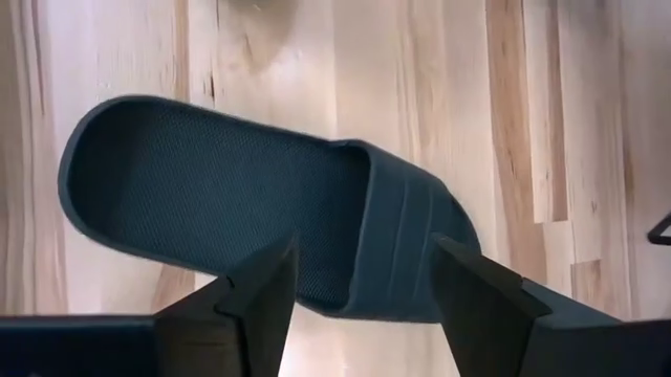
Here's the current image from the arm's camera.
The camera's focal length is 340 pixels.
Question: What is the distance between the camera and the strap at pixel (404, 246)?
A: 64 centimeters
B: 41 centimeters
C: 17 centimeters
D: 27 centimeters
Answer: C: 17 centimeters

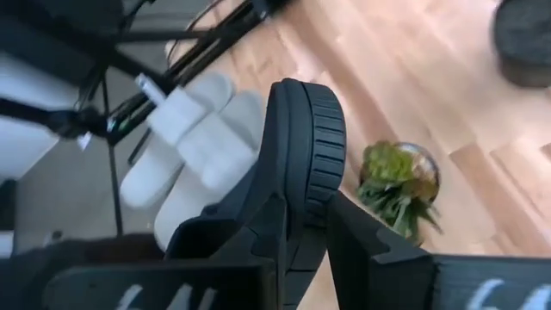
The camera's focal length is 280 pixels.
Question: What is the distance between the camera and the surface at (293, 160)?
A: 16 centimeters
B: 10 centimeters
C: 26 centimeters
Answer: B: 10 centimeters

